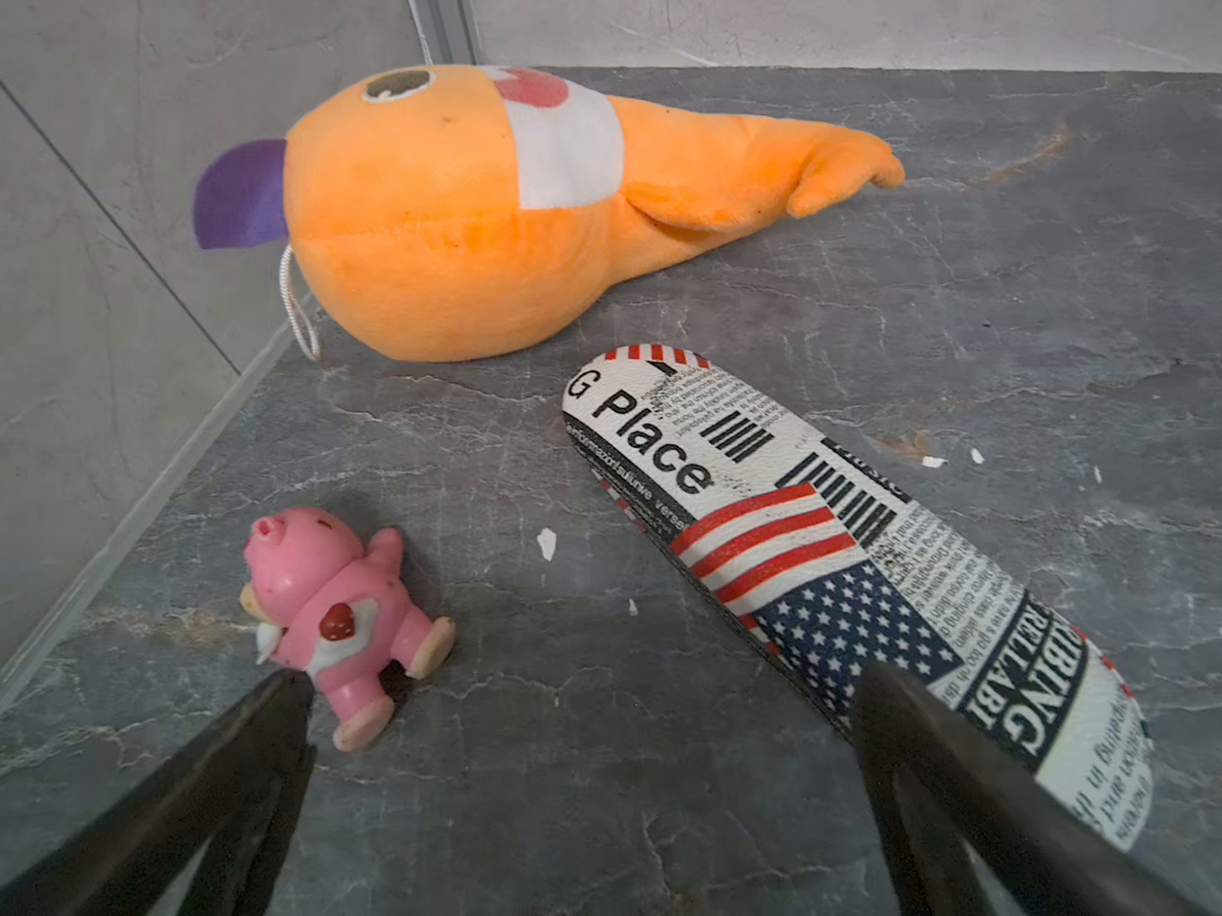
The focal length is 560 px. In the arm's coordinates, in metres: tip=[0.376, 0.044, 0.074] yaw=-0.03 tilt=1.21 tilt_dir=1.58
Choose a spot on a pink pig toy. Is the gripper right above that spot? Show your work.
Pink pig toy: pixel (332, 602)
Where the gripper would land: (607, 783)
Offset right in the image ≈ -0.069 m
Offset up in the image ≈ 0.035 m
Image right, in the arm's axes = (cos(yaw), sin(yaw)) = (cos(-0.03), sin(-0.03)) = (1.000, -0.030)
Image up, in the arm's axes = (-sin(yaw), cos(yaw)) = (0.030, 1.000)
Move = offset right × image right + offset up × image up = -0.069 × (1.000, -0.030) + 0.035 × (0.030, 1.000) = (-0.068, 0.037) m
New position = tip + move = (0.376, 0.044) + (-0.068, 0.037) = (0.308, 0.081) m
Length of the move = √((-0.068)² + 0.037²) = 0.077 m
Lined up (within 0.02 m)? 0.077 ≥ 0.02, so no
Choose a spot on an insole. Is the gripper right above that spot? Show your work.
Insole: pixel (780, 515)
Where the gripper would land: (607, 783)
Offset right in the image ≈ 0.049 m
Offset up in the image ≈ 0.048 m
Image right, in the arm's axes = (cos(yaw), sin(yaw)) = (cos(-0.03), sin(-0.03)) = (1.000, -0.030)
Image up, in the arm's axes = (-sin(yaw), cos(yaw)) = (0.030, 1.000)
Move = offset right × image right + offset up × image up = 0.049 × (1.000, -0.030) + 0.048 × (0.030, 1.000) = (0.050, 0.047) m
New position = tip + move = (0.376, 0.044) + (0.050, 0.047) = (0.426, 0.091) m
Length of the move = √(0.050² + 0.047²) = 0.069 m
Lined up (within 0.02 m)? 0.069 ≥ 0.02, so no
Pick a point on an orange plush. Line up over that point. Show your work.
Orange plush: pixel (444, 214)
Where the gripper would land: (607, 783)
Offset right in the image ≈ -0.038 m
Offset up in the image ≈ 0.119 m
Image right, in the arm's axes = (cos(yaw), sin(yaw)) = (cos(-0.03), sin(-0.03)) = (1.000, -0.030)
Image up, in the arm's axes = (-sin(yaw), cos(yaw)) = (0.030, 1.000)
Move = offset right × image right + offset up × image up = -0.038 × (1.000, -0.030) + 0.119 × (0.030, 1.000) = (-0.034, 0.120) m
New position = tip + move = (0.376, 0.044) + (-0.034, 0.120) = (0.342, 0.164) m
Length of the move = √((-0.034)² + 0.120²) = 0.125 m
Lined up already (within 0.02 m)? 0.125 ≥ 0.02, so no
